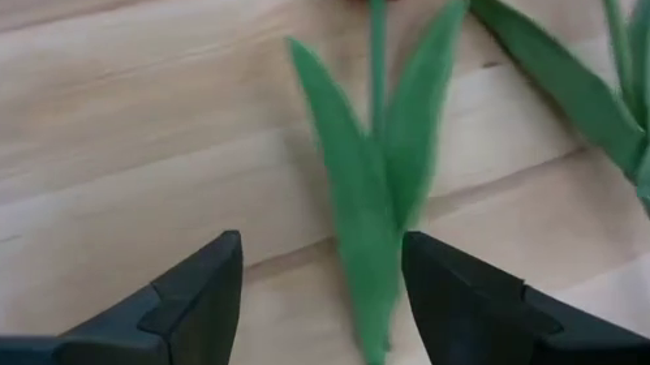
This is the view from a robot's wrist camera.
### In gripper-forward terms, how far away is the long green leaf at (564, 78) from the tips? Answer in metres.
0.048 m

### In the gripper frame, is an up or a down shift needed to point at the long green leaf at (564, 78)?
Up

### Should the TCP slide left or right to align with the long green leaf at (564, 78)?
Right

